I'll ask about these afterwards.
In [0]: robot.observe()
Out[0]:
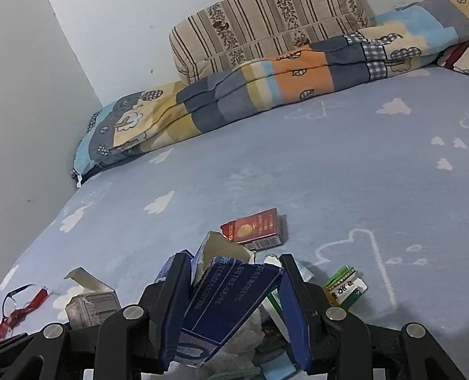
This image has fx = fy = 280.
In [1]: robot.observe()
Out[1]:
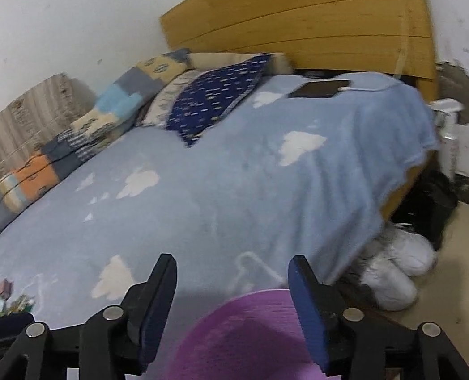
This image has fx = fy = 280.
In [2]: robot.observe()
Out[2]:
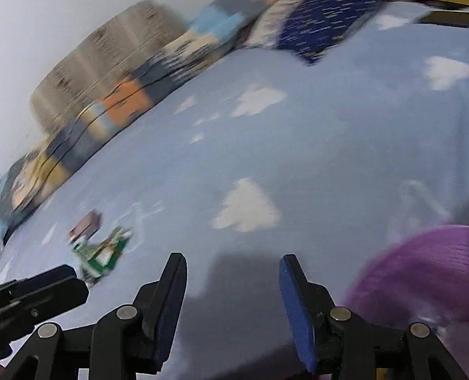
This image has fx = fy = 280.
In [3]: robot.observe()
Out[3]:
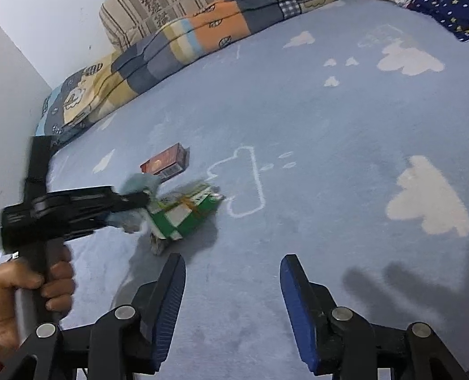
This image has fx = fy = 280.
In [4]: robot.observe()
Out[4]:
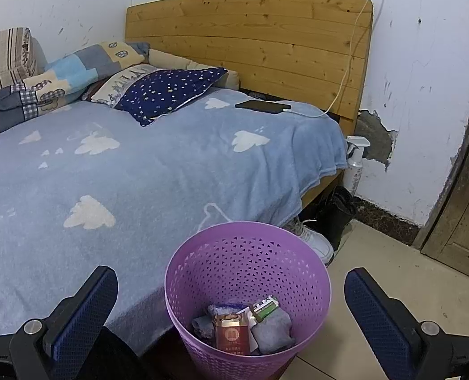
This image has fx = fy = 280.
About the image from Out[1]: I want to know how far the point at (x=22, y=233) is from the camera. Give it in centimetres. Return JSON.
{"estimate_cm": 71.0}
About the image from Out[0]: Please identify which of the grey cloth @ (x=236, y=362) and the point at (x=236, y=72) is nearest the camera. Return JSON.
{"estimate": "grey cloth @ (x=236, y=362)"}
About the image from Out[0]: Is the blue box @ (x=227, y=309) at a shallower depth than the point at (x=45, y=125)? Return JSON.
{"estimate": true}
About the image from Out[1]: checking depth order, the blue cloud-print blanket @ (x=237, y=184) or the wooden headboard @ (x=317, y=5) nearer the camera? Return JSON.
{"estimate": "blue cloud-print blanket"}
